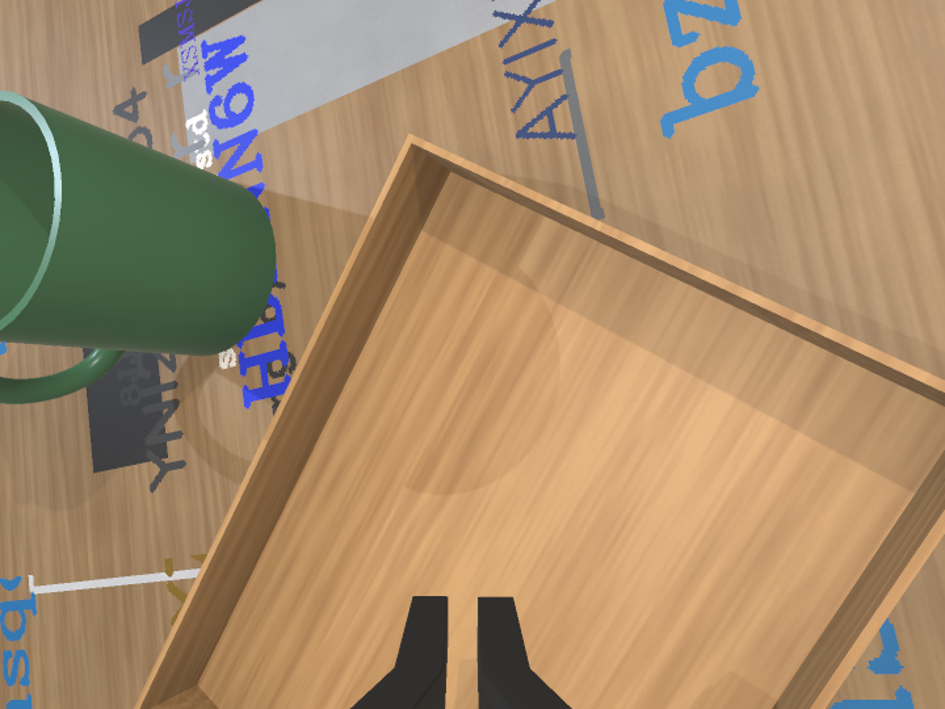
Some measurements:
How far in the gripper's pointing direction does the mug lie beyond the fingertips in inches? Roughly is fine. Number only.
2
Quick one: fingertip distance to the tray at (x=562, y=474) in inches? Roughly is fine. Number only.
2
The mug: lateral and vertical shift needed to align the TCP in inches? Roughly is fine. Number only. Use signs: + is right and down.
[-4, -4]
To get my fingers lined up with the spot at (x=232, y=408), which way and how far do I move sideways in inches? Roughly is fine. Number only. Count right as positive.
-4
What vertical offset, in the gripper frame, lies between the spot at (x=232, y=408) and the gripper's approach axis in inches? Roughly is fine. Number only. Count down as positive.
-1
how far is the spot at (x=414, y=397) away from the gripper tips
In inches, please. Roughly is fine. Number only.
3
